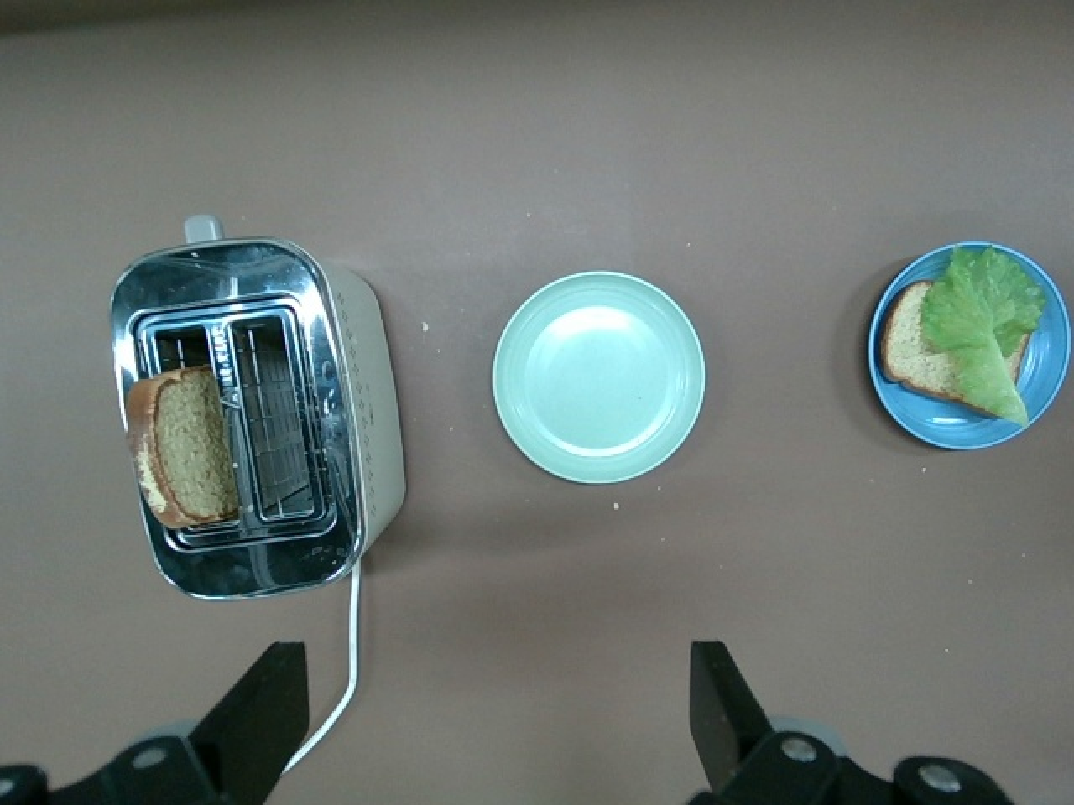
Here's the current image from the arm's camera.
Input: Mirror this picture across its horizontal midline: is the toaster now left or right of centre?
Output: left
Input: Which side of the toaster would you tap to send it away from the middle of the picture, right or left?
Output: right
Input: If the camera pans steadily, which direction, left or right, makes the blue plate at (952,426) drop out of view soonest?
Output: left
